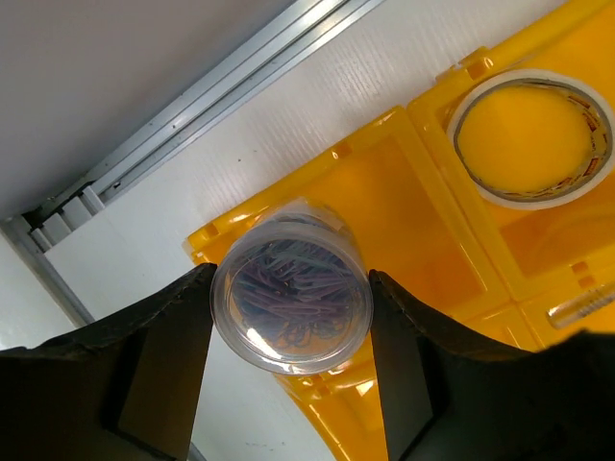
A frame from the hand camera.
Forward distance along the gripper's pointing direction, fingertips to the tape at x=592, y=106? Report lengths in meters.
The axial distance from the jaws to the tape at x=592, y=106 is 0.117m.
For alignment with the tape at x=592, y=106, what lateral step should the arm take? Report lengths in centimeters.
Lining my fingers up with the tape at x=592, y=106 takes a sideways move of 17.2cm to the right.
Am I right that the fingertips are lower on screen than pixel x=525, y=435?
No.
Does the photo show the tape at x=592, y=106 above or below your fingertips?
In the photo, the tape at x=592, y=106 is above the fingertips.
